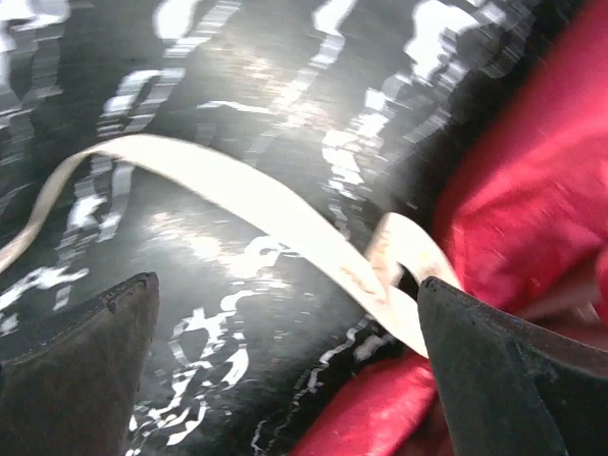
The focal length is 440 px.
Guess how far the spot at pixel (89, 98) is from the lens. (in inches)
7.6in
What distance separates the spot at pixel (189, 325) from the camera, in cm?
24.6cm
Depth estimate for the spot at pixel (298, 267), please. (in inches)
10.1in
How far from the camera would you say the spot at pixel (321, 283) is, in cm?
26.5cm
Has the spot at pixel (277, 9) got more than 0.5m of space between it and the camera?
nope
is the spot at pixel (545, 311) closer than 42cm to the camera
yep
